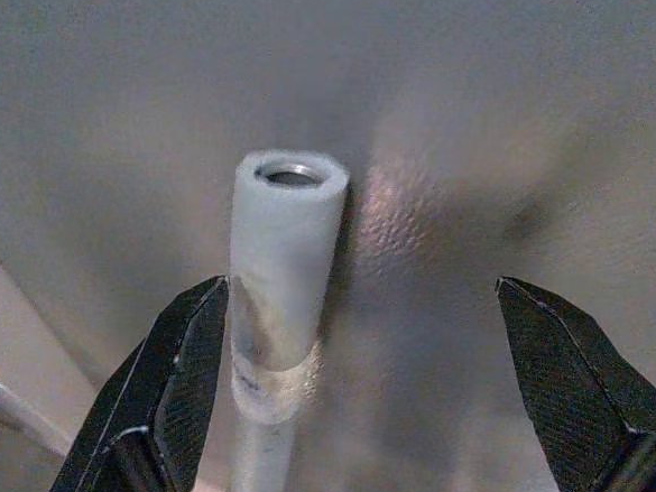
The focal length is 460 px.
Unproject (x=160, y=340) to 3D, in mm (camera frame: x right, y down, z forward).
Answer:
(-30, 17, 81)

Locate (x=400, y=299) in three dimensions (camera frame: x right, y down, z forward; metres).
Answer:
(0.022, 0.016, 0.139)

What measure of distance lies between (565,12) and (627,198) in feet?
0.15

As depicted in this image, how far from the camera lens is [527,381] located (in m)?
0.10

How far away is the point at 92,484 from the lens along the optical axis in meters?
0.06

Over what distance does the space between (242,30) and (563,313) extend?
8.7 centimetres

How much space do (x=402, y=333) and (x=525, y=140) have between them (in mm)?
74

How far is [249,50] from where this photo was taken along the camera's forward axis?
0.325 feet

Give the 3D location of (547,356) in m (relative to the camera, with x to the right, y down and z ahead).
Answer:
(0.042, 0.021, 0.089)

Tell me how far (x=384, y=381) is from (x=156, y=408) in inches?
4.66

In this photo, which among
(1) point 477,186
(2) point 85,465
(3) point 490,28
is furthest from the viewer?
(1) point 477,186

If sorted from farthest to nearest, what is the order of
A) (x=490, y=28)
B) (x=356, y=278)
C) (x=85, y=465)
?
(x=356, y=278) > (x=490, y=28) > (x=85, y=465)

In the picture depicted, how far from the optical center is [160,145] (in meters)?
0.12

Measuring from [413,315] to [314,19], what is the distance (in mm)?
89

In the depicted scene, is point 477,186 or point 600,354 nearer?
point 600,354

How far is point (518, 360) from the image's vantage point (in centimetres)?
10.0

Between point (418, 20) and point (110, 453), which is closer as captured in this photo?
point (110, 453)

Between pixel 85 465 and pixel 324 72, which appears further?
pixel 324 72

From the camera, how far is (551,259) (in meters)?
0.12

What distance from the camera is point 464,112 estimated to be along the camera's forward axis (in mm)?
97

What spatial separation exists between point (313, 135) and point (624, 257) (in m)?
0.08

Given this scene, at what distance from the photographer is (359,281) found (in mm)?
139

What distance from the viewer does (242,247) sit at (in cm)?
10.6
